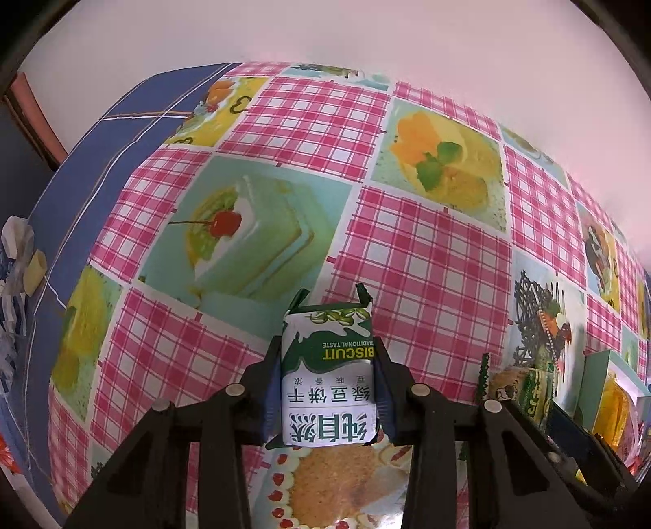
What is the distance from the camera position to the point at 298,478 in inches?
4.05

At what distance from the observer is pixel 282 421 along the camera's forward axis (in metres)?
0.091

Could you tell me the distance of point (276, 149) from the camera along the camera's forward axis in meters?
0.174

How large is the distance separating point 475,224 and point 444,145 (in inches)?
3.10

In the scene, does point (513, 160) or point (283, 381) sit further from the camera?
point (513, 160)

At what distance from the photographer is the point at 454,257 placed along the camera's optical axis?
0.487 ft

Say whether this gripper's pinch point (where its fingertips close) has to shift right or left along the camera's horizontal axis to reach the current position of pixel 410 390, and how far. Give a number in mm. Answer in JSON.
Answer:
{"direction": "right", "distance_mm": 30}

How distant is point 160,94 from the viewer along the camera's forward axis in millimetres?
225

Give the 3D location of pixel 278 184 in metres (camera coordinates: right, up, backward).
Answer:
(-0.032, 0.065, -0.162)

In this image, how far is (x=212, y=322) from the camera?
130 mm

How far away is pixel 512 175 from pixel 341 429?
0.250 meters

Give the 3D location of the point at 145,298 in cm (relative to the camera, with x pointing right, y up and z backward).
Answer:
(-11.6, -1.2, -13.2)

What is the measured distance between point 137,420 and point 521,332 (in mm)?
263

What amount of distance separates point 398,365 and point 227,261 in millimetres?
110

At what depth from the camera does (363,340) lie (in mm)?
102

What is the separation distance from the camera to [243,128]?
0.602 feet

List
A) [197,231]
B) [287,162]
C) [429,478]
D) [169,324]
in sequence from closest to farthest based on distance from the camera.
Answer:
[429,478] < [169,324] < [197,231] < [287,162]

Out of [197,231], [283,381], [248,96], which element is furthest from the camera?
[248,96]

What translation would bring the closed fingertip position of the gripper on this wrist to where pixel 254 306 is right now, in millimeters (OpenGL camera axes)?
(-39, 20, -4)

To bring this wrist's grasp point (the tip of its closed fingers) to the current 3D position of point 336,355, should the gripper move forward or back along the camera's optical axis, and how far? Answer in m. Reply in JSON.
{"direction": "back", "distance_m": 0.031}

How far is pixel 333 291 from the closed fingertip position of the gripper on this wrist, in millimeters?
30

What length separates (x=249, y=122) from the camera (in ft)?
0.609

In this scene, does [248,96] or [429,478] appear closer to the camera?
[429,478]

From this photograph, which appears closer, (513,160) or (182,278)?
(182,278)

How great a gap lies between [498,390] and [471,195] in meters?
0.144

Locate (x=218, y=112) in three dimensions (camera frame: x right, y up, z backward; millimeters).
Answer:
(-106, 167, -193)

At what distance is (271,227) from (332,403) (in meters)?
0.107
